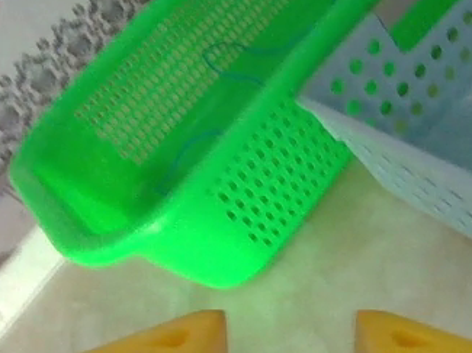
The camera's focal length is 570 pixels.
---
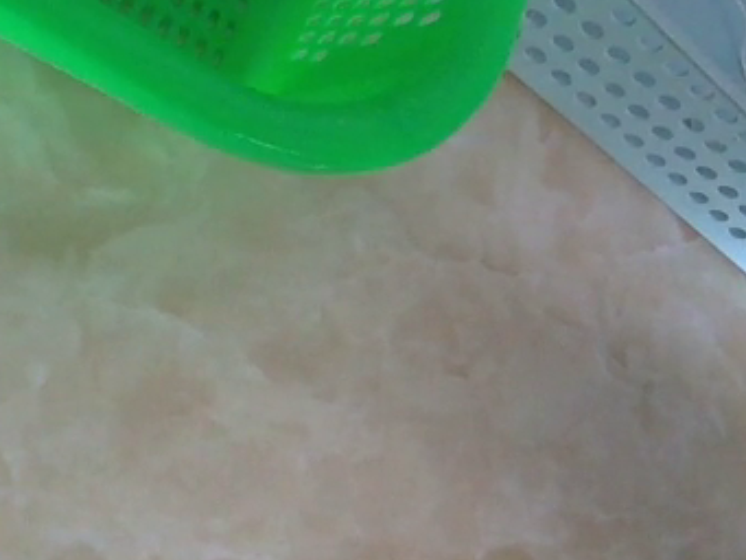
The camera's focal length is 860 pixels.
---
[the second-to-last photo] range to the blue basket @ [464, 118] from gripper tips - 0.25 metres
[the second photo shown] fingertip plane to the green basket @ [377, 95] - 0.13 metres
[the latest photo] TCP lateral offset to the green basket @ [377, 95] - Left by 0.01 metres
